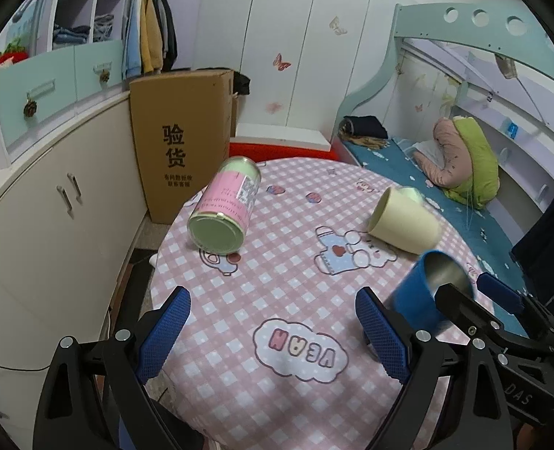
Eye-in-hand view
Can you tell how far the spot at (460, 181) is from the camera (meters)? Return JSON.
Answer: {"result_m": 1.089}
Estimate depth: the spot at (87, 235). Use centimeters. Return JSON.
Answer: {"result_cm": 59.8}
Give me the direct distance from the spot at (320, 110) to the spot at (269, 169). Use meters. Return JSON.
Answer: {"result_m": 1.385}
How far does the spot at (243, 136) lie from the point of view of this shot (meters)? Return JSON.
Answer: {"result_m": 1.336}
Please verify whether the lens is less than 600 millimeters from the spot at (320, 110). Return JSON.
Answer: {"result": false}
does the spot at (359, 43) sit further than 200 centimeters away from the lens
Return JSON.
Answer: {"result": false}
